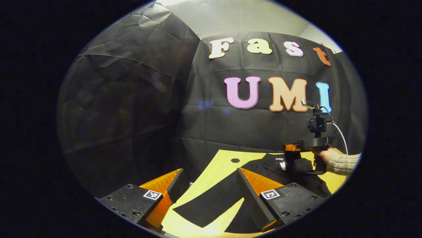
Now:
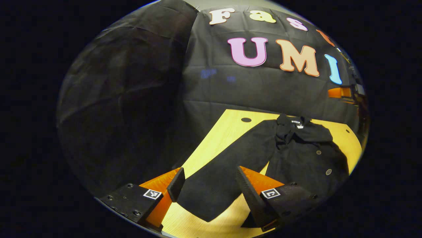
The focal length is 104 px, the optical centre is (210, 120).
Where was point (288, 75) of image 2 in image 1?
[277, 114]
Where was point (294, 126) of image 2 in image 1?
[277, 163]
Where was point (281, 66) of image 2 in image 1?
[271, 107]
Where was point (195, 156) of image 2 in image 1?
[192, 188]
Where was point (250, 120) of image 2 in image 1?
[238, 160]
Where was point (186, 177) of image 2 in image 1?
[188, 204]
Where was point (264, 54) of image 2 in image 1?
[256, 95]
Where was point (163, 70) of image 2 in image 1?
[165, 112]
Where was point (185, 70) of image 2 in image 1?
[184, 108]
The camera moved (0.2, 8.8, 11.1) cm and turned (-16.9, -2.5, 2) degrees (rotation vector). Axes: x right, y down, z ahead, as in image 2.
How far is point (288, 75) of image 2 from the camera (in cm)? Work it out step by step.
Same point in image 1: (277, 114)
Lens distortion: too large to triangulate
Estimated depth ≈ 49.1 cm
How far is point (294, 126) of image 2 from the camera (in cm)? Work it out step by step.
Same point in image 1: (277, 163)
Lens distortion: too large to triangulate
Estimated depth ≈ 36.7 cm
